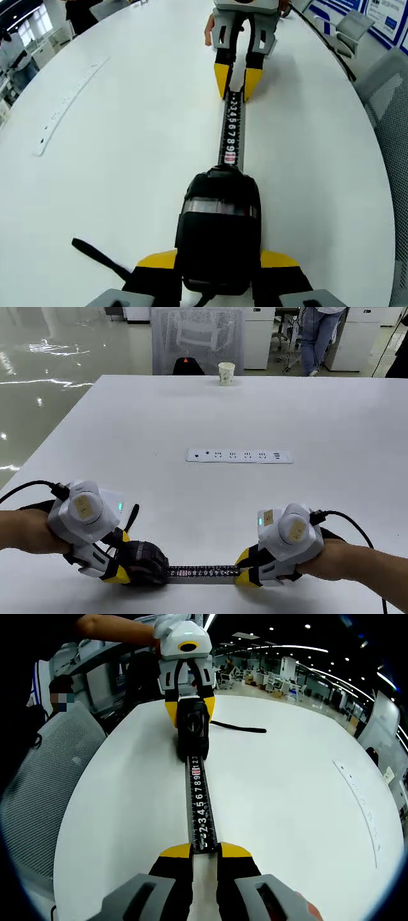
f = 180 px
- Which is nearer to us in this shot, the spot at [310, 70] or the strap at [94, 253]?
- the strap at [94, 253]
- Out of the spot at [165, 47] and the spot at [329, 160], which is closer in?
- the spot at [329, 160]
- Say the depth of the spot at [264, 233]. (Unit: mm)
- around 154 millimetres
